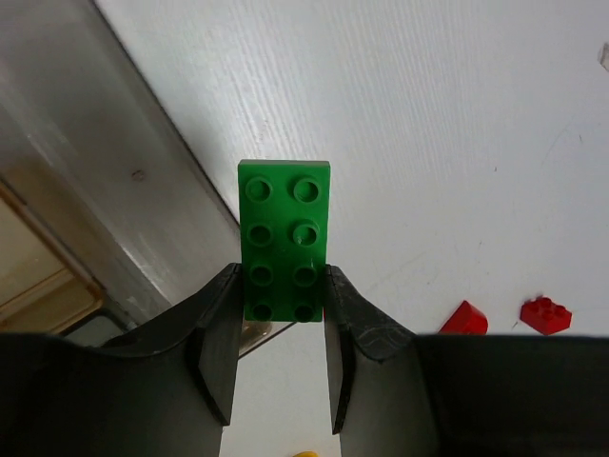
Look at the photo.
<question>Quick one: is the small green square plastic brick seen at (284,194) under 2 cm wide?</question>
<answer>no</answer>
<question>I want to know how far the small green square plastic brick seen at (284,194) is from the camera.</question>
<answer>0.127 m</answer>
